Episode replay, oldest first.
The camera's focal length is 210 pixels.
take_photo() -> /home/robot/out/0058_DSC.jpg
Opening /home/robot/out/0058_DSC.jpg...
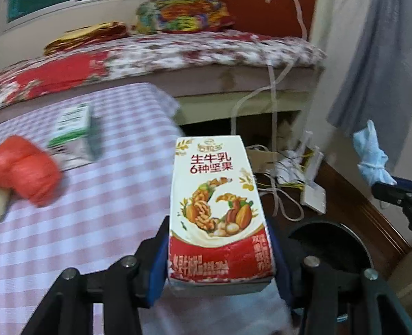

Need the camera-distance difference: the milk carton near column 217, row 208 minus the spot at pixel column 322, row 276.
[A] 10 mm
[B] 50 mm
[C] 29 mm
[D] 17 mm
B
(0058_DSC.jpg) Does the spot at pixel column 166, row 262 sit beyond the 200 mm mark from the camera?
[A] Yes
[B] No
B
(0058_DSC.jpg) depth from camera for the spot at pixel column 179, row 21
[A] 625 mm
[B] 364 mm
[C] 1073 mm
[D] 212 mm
C
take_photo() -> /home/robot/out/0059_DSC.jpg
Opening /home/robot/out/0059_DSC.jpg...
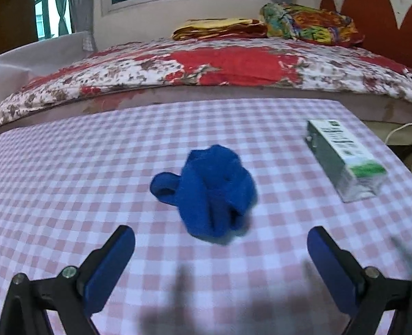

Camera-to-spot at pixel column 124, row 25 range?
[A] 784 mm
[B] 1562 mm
B
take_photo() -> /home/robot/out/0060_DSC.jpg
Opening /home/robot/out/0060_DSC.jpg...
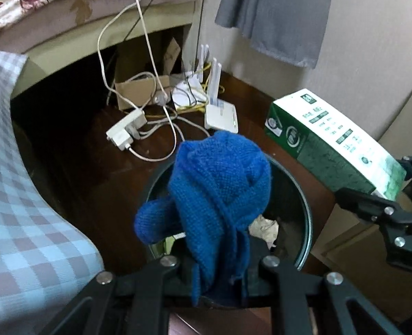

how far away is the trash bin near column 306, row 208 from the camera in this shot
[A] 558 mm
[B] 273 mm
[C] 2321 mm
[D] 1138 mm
B
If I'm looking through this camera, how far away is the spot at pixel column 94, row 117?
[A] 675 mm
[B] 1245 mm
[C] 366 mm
A
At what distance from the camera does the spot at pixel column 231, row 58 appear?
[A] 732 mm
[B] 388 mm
A
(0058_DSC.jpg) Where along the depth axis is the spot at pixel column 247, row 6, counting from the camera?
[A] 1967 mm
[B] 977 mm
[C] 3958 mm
B
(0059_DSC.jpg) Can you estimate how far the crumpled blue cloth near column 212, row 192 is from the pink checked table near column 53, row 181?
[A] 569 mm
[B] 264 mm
B
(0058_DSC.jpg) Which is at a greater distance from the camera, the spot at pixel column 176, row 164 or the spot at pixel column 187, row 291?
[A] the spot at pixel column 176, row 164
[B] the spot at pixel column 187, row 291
A
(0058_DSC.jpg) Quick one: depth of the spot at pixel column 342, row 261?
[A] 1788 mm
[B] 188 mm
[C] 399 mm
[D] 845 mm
C
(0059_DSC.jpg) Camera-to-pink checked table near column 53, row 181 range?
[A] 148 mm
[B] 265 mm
B
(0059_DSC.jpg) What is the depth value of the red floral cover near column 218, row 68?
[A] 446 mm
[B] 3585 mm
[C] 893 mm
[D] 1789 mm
A
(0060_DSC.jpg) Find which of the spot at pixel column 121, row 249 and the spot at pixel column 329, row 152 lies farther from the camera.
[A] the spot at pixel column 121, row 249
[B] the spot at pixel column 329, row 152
A
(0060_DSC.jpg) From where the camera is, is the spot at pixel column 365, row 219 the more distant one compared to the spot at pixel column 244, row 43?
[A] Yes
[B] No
B
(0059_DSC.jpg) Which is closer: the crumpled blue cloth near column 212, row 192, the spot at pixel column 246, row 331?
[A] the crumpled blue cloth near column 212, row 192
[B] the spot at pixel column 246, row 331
B
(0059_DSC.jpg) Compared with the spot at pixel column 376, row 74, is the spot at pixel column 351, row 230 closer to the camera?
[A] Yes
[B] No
A
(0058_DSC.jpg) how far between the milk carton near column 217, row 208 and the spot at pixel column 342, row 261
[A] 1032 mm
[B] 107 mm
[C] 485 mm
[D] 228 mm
C
